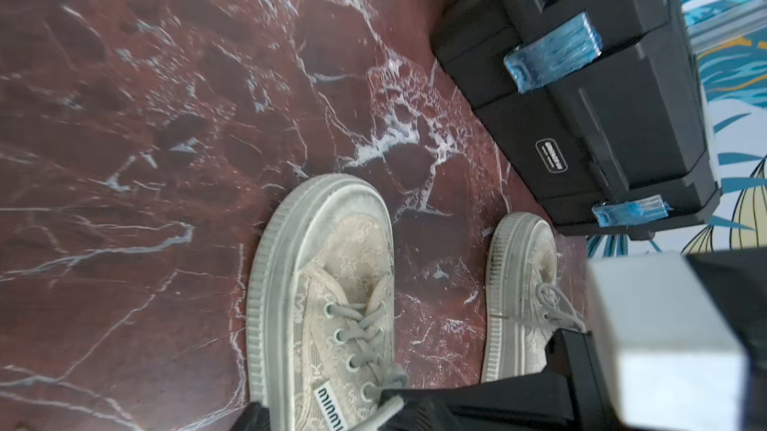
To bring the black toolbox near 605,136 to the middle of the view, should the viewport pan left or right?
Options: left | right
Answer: right
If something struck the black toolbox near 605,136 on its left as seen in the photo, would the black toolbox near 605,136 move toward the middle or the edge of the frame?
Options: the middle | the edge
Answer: the edge
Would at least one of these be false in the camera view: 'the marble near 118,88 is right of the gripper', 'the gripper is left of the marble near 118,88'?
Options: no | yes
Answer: yes
